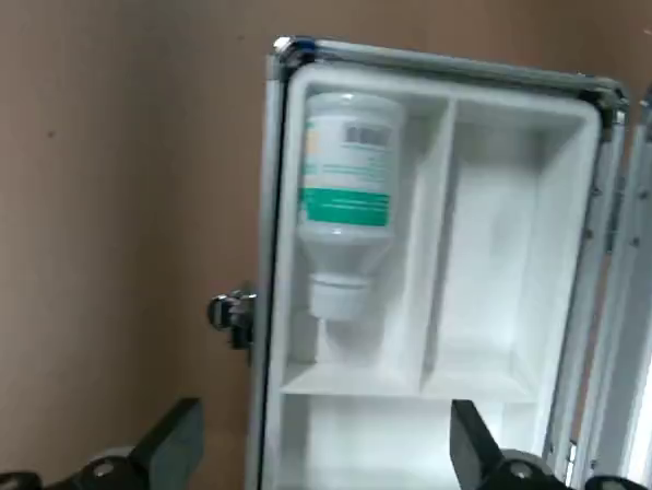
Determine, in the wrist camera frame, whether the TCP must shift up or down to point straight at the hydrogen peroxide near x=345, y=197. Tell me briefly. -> Up.
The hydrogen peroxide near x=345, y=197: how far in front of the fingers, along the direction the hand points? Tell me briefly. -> Looks like 3.2 centimeters.
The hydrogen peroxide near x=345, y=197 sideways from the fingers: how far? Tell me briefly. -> For the hydrogen peroxide near x=345, y=197: 0.5 centimeters to the right.
